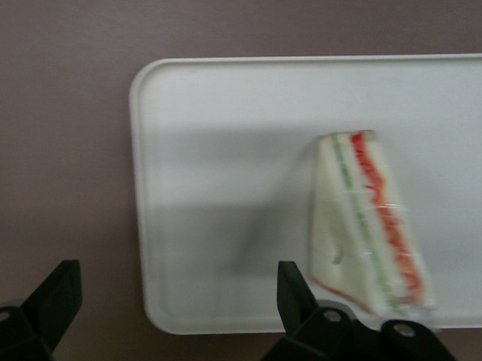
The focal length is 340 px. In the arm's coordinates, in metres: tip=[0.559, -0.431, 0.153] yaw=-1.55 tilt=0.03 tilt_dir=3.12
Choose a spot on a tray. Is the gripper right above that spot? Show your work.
Tray: at (226, 127)
Where the gripper would land: (192, 183)
Gap right in the image ≈ 0.031 m
Gap up in the image ≈ 0.051 m
Image right, in the arm's axes = (cos(yaw), sin(yaw)) = (cos(-1.55), sin(-1.55)) = (0.021, -1.000)
Image up, in the arm's axes = (-sin(yaw), cos(yaw)) = (1.000, 0.021)
Move = gap right · image right + gap up · image up = 0.031 · (0.021, -1.000) + 0.051 · (1.000, 0.021) = (0.052, -0.030) m
New position = tip + move = (0.559, -0.431) + (0.052, -0.030) = (0.611, -0.461) m
Distance to move = √(0.052² + (-0.030)²) = 0.060 m
Lined up (within 0.02 m)? 0.060 ≥ 0.02, so no
